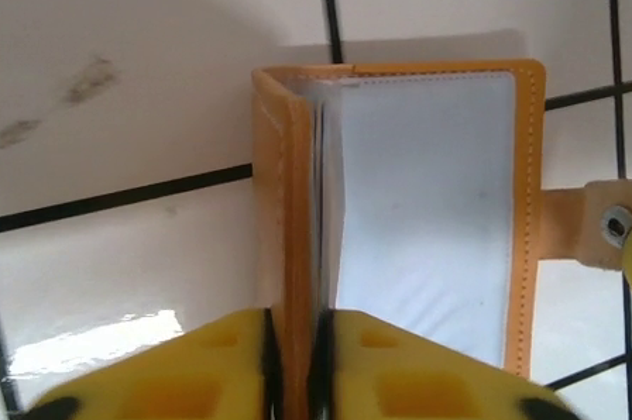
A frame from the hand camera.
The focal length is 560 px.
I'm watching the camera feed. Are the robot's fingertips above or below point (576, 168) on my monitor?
below
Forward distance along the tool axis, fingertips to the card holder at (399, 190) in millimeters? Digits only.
67
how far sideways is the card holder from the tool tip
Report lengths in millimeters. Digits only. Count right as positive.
29
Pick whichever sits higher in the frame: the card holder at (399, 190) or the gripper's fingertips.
the card holder at (399, 190)
